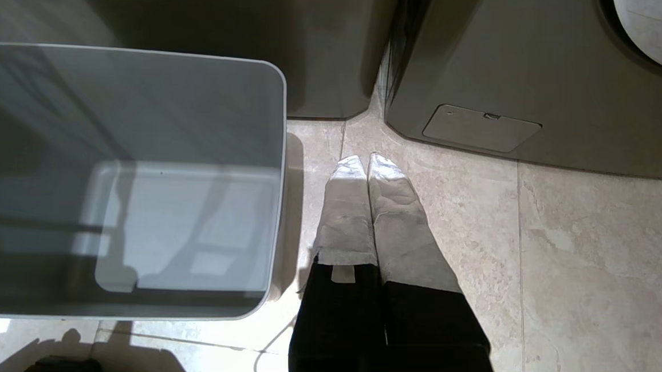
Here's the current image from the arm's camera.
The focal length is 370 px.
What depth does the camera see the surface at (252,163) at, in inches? Close to 25.6 in.
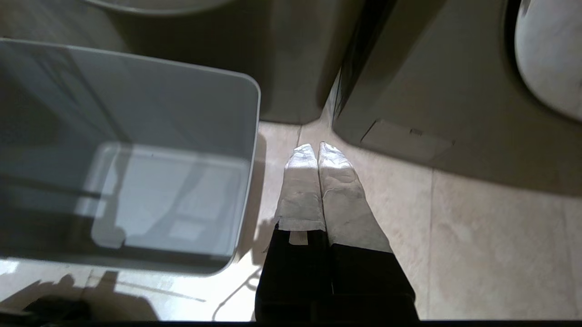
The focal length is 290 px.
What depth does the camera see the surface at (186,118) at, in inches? Close to 20.8 in.
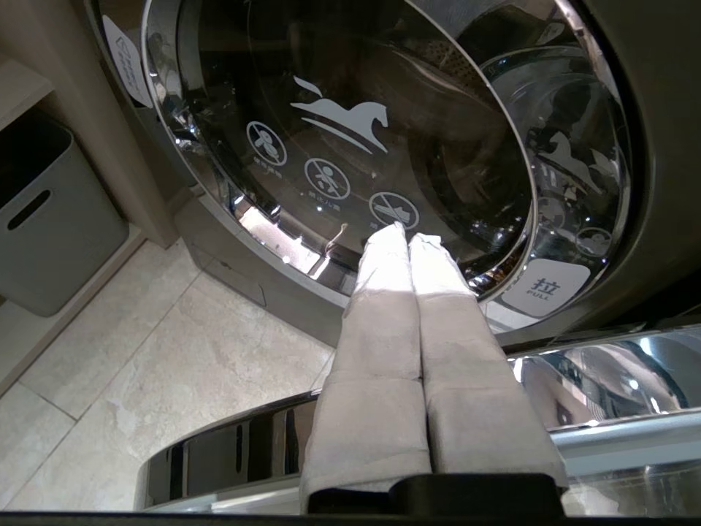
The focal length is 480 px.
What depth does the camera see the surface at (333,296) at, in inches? Close to 26.5 in.
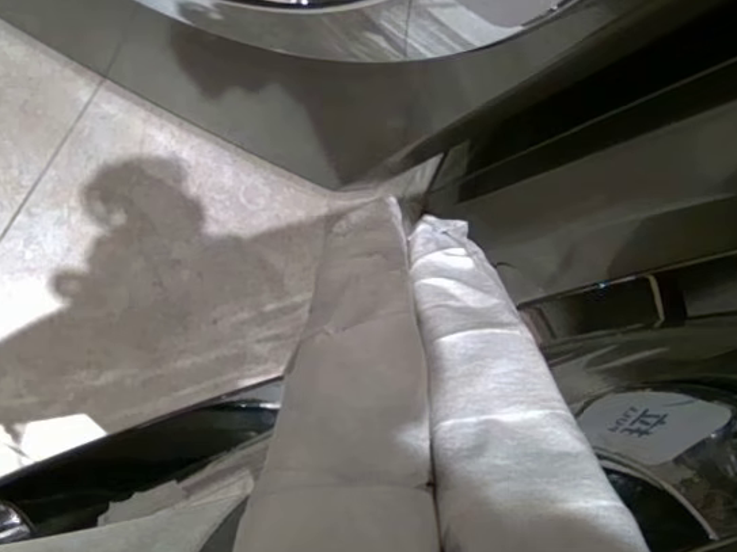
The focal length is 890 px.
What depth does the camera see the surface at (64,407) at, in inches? Close to 34.8 in.
